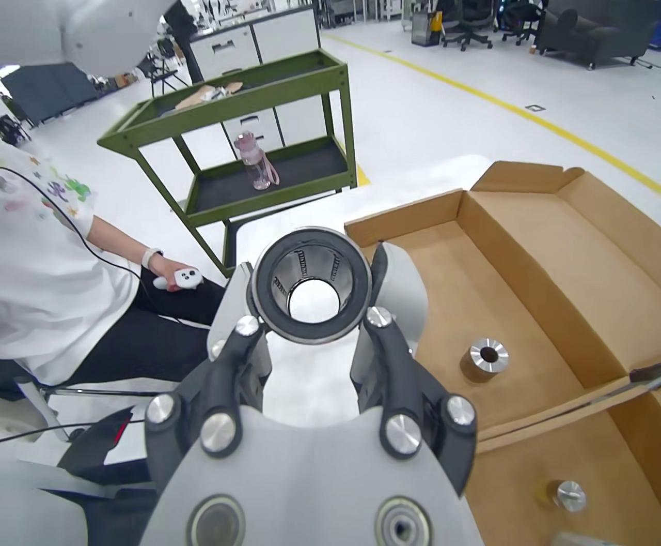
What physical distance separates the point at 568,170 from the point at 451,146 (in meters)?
1.540

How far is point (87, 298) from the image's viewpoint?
534 mm

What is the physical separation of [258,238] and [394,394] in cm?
51.5

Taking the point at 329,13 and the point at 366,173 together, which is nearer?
the point at 366,173

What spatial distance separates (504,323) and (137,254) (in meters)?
0.814

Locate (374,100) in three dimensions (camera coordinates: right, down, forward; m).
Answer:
(0.540, -1.673, 2.490)

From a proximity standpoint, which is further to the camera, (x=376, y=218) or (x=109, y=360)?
(x=109, y=360)

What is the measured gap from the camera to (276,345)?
1.245 feet

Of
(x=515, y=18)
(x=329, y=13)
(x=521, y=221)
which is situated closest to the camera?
(x=521, y=221)

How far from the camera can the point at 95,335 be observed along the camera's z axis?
0.533 m

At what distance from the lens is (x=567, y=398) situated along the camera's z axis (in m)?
0.254

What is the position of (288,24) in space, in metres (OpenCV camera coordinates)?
(-0.179, -1.289, 1.271)

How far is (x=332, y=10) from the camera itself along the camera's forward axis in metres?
4.703

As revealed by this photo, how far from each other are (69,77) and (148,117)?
583.9 cm

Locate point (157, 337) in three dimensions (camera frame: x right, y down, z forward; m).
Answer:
(-0.410, 0.187, 0.602)

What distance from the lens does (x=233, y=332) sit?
0.089 metres

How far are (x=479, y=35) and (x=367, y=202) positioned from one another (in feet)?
15.328

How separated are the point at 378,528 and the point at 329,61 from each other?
0.960 metres

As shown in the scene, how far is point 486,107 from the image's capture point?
1.971 m

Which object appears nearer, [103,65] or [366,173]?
[103,65]

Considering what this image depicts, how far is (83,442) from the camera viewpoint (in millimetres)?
557

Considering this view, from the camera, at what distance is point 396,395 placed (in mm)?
66

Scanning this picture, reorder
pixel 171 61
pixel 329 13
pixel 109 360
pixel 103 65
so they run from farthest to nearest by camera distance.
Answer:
pixel 329 13 > pixel 171 61 > pixel 109 360 > pixel 103 65
